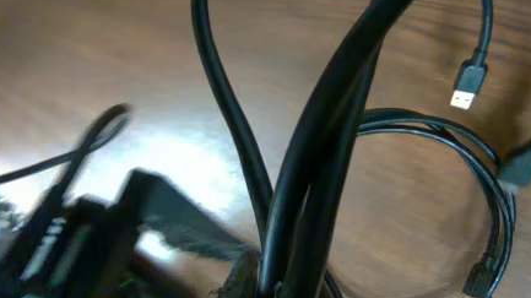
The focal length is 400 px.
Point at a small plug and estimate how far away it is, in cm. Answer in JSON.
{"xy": [471, 75], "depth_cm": 27.2}
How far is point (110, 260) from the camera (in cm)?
16.8
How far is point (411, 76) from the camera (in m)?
0.31
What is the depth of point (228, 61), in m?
0.40
